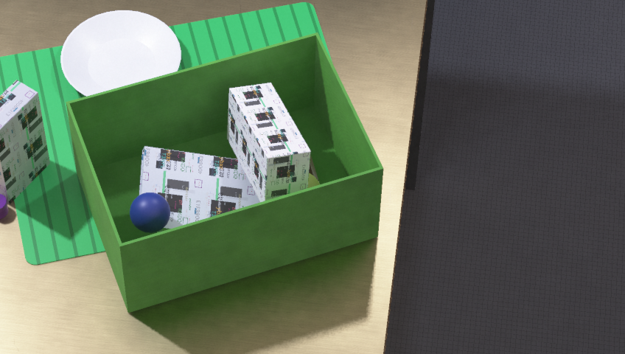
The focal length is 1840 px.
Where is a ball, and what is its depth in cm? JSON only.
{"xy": [149, 212], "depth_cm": 253.8}
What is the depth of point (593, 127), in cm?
376.4
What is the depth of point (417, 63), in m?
2.870
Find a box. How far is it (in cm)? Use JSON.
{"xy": [267, 141], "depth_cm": 255.8}
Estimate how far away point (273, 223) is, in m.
2.548
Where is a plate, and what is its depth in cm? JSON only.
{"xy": [119, 51], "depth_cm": 286.7}
